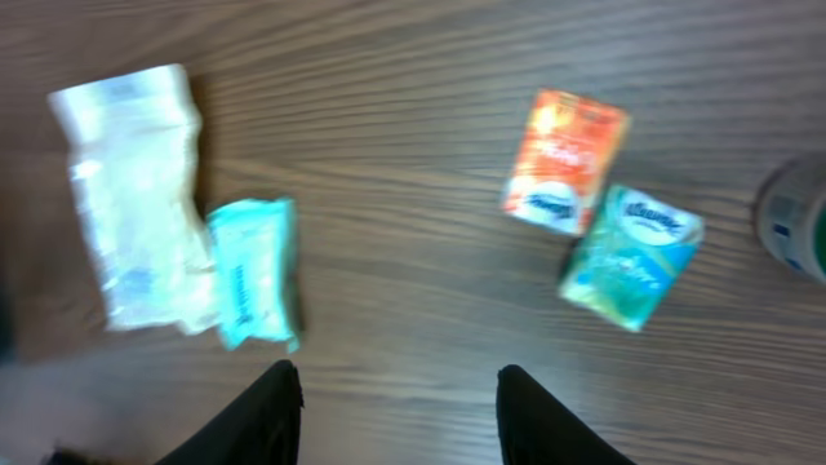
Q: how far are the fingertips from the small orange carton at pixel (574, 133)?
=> approx. 0.191m
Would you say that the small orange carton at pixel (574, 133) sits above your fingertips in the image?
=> yes
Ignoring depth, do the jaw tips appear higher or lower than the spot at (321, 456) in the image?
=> higher
